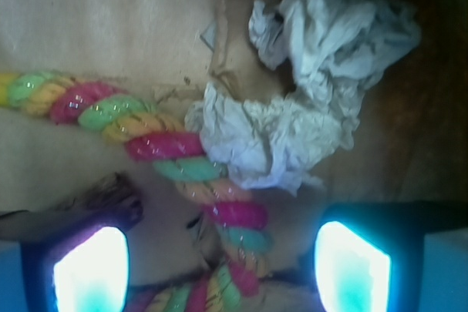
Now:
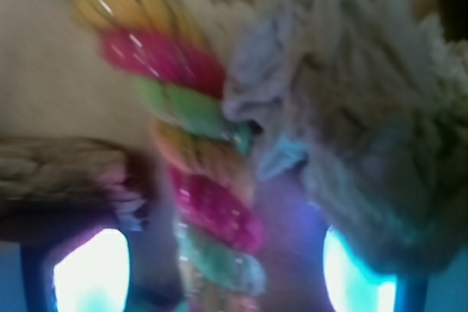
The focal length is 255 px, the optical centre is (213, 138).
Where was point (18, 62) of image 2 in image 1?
[56, 174]
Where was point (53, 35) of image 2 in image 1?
[75, 151]
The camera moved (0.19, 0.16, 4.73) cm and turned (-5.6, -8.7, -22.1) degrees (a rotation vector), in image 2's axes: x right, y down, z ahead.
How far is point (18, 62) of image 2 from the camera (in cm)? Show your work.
In image 1: (56, 174)
Lens distortion: too large to triangulate
Depth by eye ≈ 5.8 cm
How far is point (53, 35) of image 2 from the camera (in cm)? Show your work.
In image 1: (75, 151)
Lens distortion: too large to triangulate
Depth by eye ≈ 5.6 cm
